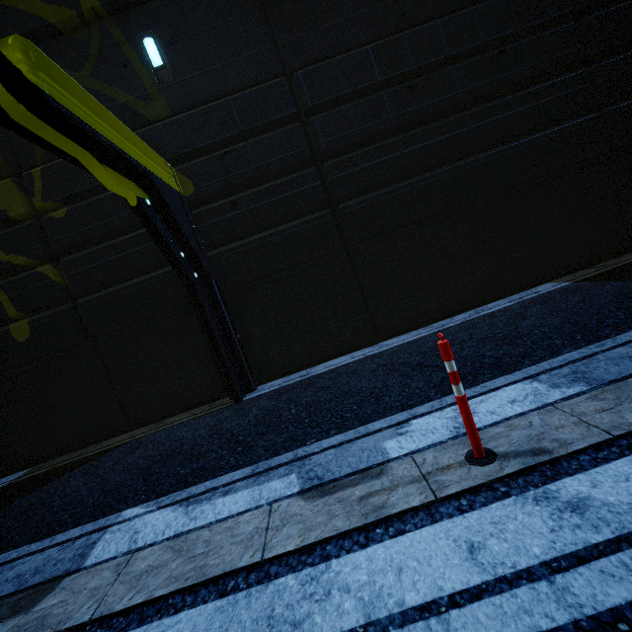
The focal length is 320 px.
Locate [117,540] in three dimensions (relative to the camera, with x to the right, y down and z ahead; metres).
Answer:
(-1.90, 2.15, 3.02)

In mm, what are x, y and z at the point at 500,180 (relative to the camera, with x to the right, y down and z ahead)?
(3902, -2877, 6695)

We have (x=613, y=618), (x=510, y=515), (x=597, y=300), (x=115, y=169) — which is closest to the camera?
(x=613, y=618)

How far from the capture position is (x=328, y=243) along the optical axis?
22.1 ft

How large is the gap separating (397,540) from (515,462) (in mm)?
976

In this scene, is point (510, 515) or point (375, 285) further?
point (375, 285)

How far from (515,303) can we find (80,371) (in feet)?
30.7

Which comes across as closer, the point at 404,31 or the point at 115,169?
the point at 115,169

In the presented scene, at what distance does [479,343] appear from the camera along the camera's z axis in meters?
4.76

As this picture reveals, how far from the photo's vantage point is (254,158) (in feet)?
21.6

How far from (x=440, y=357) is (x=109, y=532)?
14.8 feet

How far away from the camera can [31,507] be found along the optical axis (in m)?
4.68

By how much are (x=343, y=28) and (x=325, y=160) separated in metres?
2.69

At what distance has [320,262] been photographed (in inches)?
275

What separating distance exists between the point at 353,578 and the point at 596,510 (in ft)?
4.49

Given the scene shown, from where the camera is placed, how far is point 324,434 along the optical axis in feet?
11.9

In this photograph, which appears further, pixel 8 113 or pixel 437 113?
pixel 437 113

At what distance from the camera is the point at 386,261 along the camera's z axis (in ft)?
23.0

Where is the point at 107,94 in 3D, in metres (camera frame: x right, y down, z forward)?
(-4.38, -4.65, 6.62)

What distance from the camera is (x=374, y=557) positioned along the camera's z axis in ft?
6.23

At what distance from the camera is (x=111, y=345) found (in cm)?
706

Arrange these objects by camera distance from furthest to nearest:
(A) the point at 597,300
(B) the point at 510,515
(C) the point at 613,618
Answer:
(A) the point at 597,300 > (B) the point at 510,515 > (C) the point at 613,618

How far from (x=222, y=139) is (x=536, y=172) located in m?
6.66
